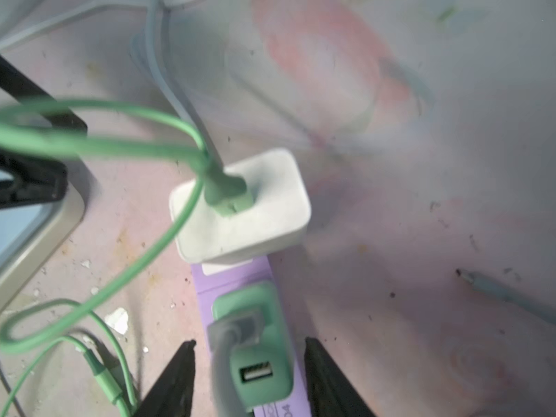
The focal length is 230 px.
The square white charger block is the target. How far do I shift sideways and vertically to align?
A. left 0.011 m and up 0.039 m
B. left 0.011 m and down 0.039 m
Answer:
A
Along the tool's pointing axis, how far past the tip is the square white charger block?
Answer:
0.015 m.
